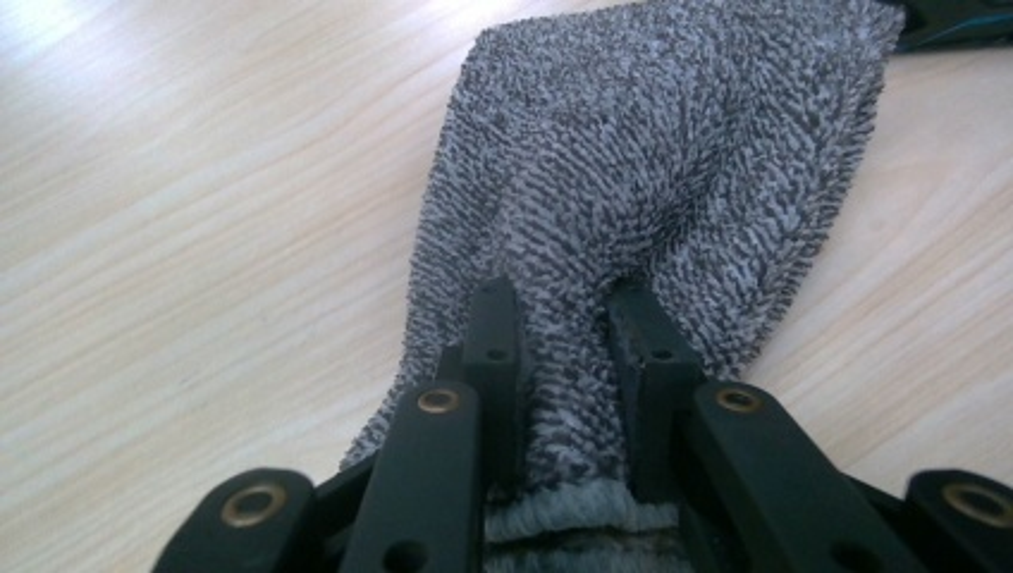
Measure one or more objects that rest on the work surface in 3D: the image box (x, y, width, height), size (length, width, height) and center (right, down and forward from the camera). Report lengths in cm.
- black plastic object: [607, 282, 98, 222]; [4.3, 1.4, 5.0]; [3.0, 2.2, 11.0] cm

